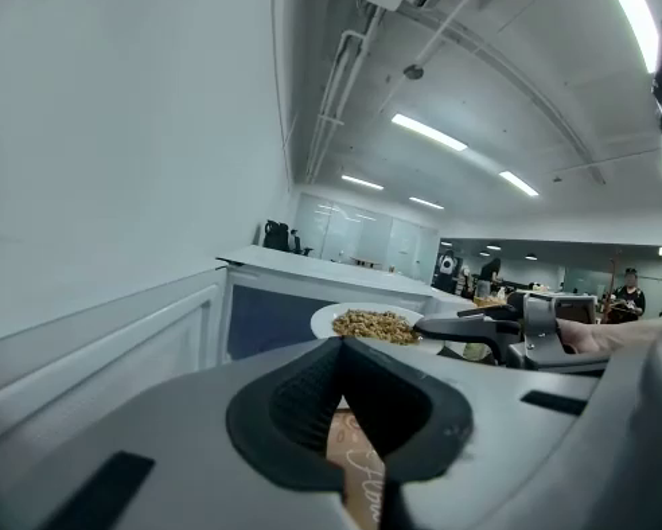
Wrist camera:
Point to a plate, then give the depth in m. Write 'absent' for anything that's not in the picture.
Answer: column 326, row 323, 0.24 m
Estimate how far from the lens the surface at column 513, row 174 is. Answer in m.
Answer: 2.45
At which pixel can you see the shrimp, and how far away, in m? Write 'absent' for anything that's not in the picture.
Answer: absent
Calculate the distance from the surface at column 289, row 332 to the surface at column 400, row 108. Answer in m.
Answer: 3.88
